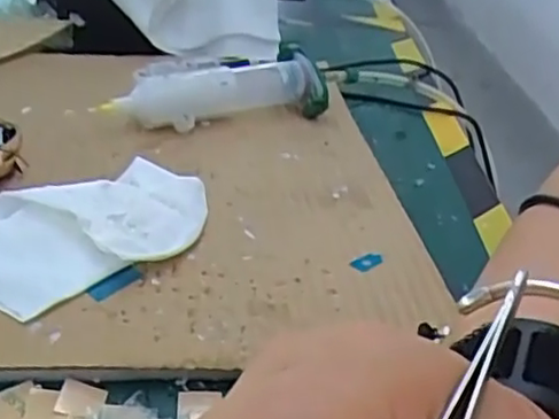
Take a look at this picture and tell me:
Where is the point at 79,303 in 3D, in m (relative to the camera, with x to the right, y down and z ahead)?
(-0.076, 0.036, 0.283)

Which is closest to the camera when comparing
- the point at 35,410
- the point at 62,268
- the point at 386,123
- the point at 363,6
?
the point at 35,410

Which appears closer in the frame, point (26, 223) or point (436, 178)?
point (26, 223)

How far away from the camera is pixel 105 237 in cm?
30.6

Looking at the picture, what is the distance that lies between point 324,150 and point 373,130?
6.8cm

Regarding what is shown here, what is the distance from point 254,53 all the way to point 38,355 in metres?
0.362

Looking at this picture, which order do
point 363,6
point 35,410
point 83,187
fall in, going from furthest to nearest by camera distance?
point 363,6 > point 83,187 > point 35,410

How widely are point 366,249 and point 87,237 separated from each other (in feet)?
0.403

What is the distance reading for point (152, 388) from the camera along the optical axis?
261 millimetres

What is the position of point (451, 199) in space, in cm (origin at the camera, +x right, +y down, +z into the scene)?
(9.2, -0.6, 40.7)

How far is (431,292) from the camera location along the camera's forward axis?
1.031ft

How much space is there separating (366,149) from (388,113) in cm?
8.0

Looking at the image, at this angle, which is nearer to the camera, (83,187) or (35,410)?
(35,410)

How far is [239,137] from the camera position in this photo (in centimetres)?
43.2

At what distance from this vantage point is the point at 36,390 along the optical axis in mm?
254

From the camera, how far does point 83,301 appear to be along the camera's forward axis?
0.284 meters

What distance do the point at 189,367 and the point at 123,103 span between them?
0.661ft

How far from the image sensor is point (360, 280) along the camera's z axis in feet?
1.032

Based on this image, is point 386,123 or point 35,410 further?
point 386,123

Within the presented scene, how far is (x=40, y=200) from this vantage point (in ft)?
1.046

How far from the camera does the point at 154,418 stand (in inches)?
9.50

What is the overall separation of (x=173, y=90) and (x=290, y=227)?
12.9 centimetres

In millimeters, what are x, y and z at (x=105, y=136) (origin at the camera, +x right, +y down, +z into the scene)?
(-95, -40, 407)
